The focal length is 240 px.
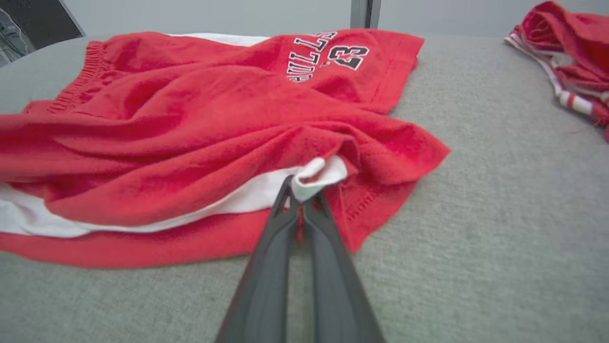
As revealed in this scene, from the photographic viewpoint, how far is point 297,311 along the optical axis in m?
0.091

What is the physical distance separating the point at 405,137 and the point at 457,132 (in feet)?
0.184

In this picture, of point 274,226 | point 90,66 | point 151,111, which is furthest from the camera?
point 90,66

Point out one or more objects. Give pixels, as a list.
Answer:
- leg hem (316, 176)

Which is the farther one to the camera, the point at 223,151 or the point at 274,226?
the point at 223,151

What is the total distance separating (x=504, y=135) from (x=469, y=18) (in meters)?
0.486

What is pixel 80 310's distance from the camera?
100 mm

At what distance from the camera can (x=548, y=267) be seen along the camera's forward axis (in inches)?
3.67

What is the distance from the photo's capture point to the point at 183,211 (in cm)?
10.5

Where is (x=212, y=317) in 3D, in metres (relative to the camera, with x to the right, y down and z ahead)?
(-0.037, 0.061, 0.094)

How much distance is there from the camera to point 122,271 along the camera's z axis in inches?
4.27

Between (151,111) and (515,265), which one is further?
(151,111)

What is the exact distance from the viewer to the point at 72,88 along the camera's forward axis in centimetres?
18.5

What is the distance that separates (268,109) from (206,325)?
0.098m

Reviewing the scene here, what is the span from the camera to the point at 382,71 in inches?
6.98

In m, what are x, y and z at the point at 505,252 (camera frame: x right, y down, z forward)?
(0.088, 0.037, 0.098)

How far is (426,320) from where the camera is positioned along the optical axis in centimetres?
8.6

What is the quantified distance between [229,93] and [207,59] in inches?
3.76
